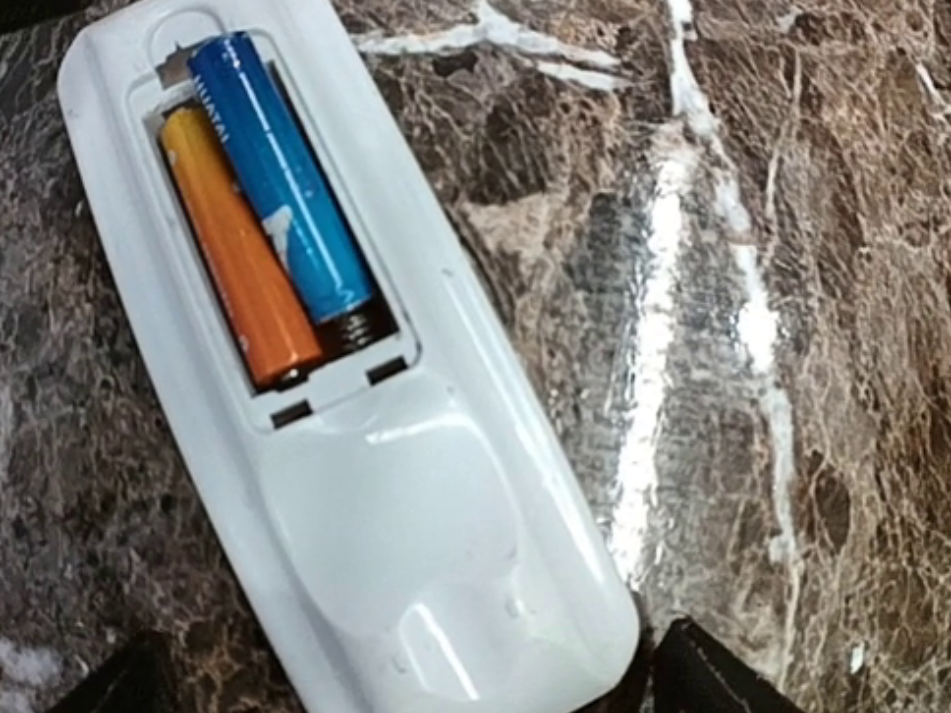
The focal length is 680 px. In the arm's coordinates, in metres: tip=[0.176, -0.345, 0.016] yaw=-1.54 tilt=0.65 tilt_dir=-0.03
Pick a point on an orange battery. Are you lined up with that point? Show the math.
Orange battery: at (276, 338)
Spot straight below the gripper: (418, 668)
Error right in the picture ≈ -0.019 m
Error up in the picture ≈ 0.048 m
Picture right, in the arm's axes = (cos(yaw), sin(yaw)) = (cos(-1.54), sin(-1.54)) = (0.031, -1.000)
Picture up, in the arm's axes = (-sin(yaw), cos(yaw)) = (1.000, 0.031)
Move = error right · picture right + error up · picture up = -0.019 · (0.031, -1.000) + 0.048 · (1.000, 0.031) = (0.047, 0.020) m
Target = tip + move = (0.176, -0.345) + (0.047, 0.020) = (0.223, -0.325) m
Length of the move = √(0.047² + 0.020²) = 0.051 m
Lined up (within 0.02 m)? 0.051 ≥ 0.02, so no
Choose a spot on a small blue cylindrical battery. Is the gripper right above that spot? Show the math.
Small blue cylindrical battery: at (281, 179)
Spot straight below the gripper: (418, 668)
Error right in the picture ≈ -0.018 m
Error up in the picture ≈ 0.069 m
Picture right, in the arm's axes = (cos(yaw), sin(yaw)) = (cos(-1.54), sin(-1.54)) = (0.031, -1.000)
Picture up, in the arm's axes = (-sin(yaw), cos(yaw)) = (1.000, 0.031)
Move = error right · picture right + error up · picture up = -0.018 · (0.031, -1.000) + 0.069 · (1.000, 0.031) = (0.068, 0.020) m
Target = tip + move = (0.176, -0.345) + (0.068, 0.020) = (0.244, -0.325) m
Length of the move = √(0.068² + 0.020²) = 0.071 m
Lined up (within 0.02 m)? 0.071 ≥ 0.02, so no
